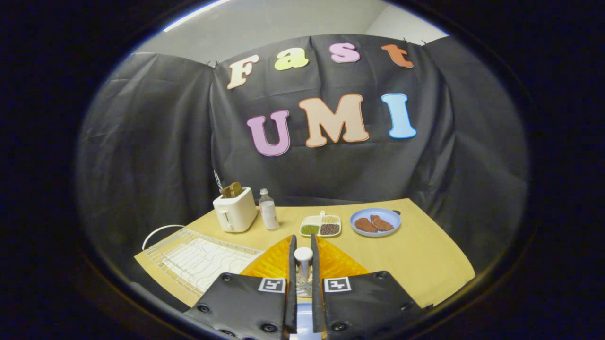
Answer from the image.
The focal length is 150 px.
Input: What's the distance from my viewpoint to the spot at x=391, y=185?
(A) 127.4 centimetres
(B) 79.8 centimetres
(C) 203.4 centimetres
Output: (B) 79.8 centimetres
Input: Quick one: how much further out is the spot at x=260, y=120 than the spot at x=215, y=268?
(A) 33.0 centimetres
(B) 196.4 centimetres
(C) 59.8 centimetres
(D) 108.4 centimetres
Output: (C) 59.8 centimetres
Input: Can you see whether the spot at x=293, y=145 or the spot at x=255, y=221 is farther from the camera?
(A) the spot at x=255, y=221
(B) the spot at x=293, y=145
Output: (B) the spot at x=293, y=145
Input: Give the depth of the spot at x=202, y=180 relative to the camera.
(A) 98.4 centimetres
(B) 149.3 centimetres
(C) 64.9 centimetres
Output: (A) 98.4 centimetres
